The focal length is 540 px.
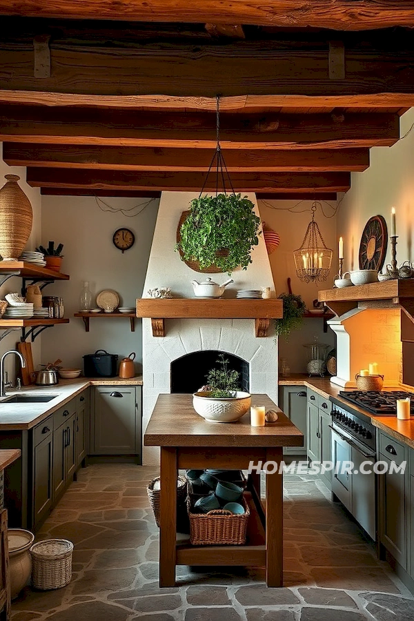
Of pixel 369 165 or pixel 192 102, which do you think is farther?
pixel 369 165

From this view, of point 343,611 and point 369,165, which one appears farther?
point 369,165

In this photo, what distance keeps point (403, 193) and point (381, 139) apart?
0.45m

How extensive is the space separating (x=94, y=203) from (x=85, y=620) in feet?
14.6

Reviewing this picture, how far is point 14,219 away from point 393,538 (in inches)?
132

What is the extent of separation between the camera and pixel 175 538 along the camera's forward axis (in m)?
3.04

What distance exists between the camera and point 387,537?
3.23m

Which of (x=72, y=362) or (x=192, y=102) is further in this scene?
(x=72, y=362)

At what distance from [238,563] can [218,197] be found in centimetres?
208

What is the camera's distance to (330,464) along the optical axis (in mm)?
4480

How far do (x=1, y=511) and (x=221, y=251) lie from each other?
1.78m

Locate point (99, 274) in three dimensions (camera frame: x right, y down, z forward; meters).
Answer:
(-1.21, -0.41, 6.13)

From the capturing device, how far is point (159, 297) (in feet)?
17.6

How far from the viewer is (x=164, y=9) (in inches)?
98.0

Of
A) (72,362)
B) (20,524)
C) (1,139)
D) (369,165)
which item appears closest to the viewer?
(20,524)

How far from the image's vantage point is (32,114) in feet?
13.3

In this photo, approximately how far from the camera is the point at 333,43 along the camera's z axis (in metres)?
3.01

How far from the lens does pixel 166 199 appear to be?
18.6 feet

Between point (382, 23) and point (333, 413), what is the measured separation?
2772 mm

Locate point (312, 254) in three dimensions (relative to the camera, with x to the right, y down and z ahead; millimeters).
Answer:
(1100, -584, 5652)

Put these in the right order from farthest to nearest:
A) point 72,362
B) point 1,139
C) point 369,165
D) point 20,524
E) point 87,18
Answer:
1. point 72,362
2. point 369,165
3. point 1,139
4. point 20,524
5. point 87,18

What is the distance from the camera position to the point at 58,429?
427cm

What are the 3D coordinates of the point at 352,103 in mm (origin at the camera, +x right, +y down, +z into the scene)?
(868, -1229, 3236)
